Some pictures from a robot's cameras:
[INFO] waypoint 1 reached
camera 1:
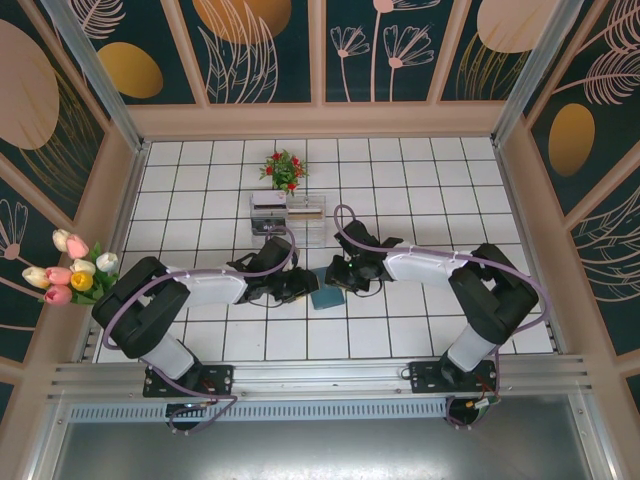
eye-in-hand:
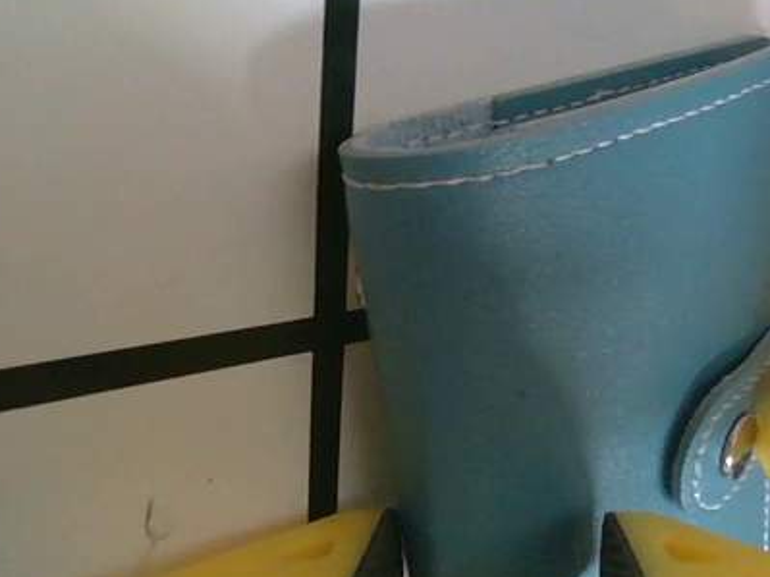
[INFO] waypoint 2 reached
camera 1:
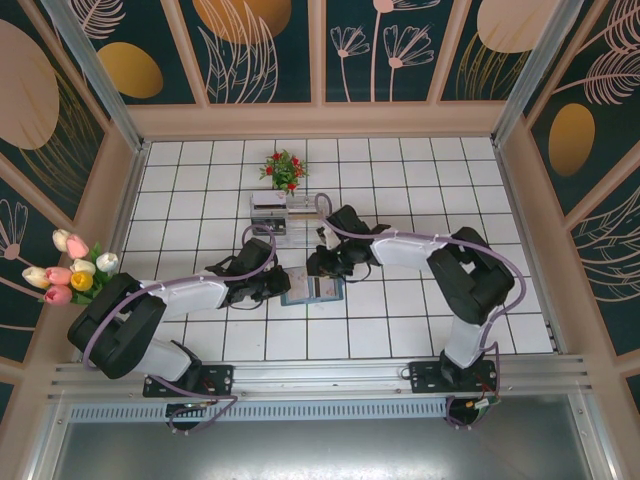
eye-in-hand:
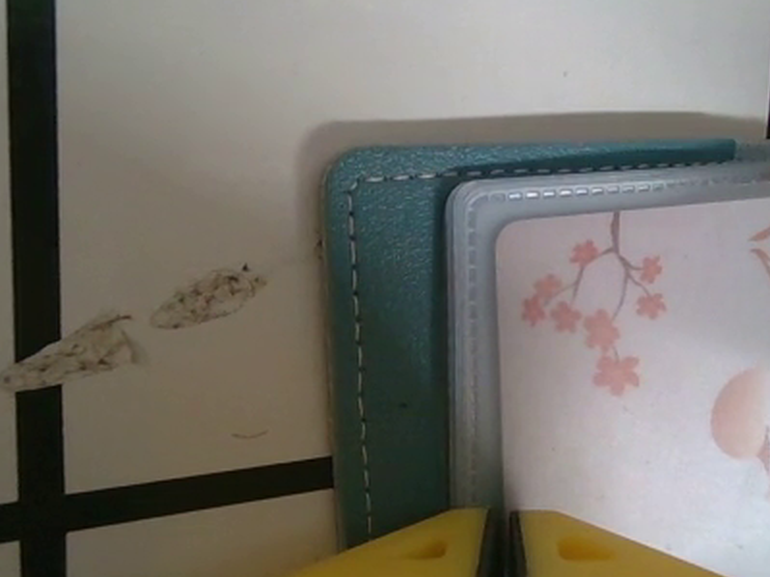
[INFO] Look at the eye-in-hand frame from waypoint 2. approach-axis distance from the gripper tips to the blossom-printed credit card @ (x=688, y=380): 14mm
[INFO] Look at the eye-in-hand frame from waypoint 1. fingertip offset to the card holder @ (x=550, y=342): Right 5mm, then up 30mm, then back 0mm
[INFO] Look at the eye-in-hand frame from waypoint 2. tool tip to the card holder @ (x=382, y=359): 28mm
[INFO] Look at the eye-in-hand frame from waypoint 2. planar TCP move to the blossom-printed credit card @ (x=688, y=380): Right 24mm, then up 15mm
